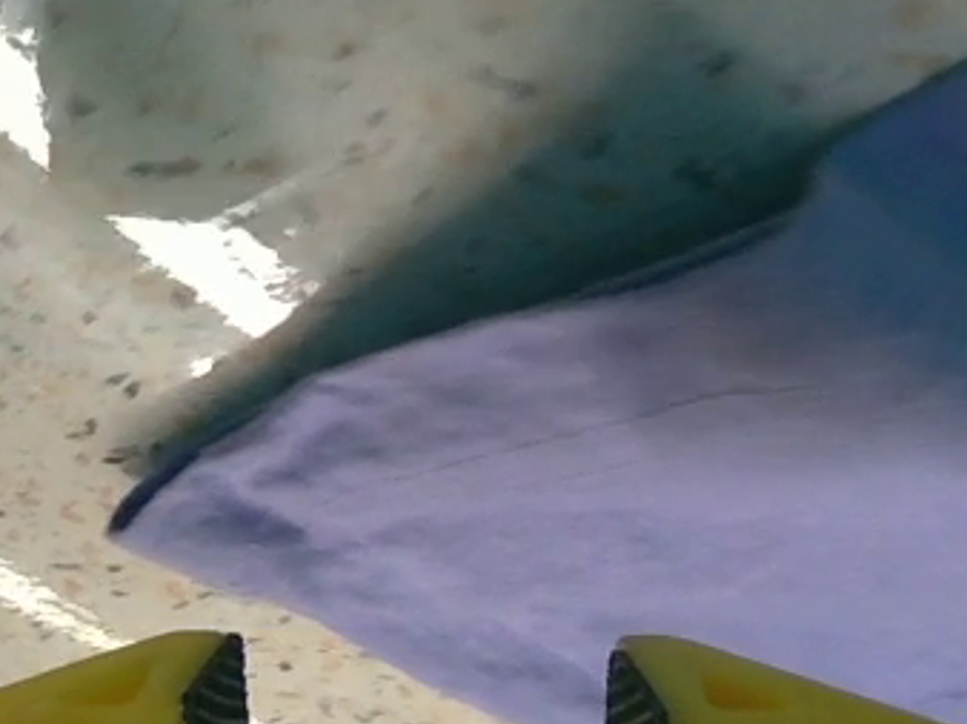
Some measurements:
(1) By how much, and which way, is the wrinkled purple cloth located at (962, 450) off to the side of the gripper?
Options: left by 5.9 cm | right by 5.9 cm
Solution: right by 5.9 cm
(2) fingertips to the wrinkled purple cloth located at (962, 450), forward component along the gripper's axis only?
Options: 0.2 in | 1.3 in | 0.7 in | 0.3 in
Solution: 1.3 in
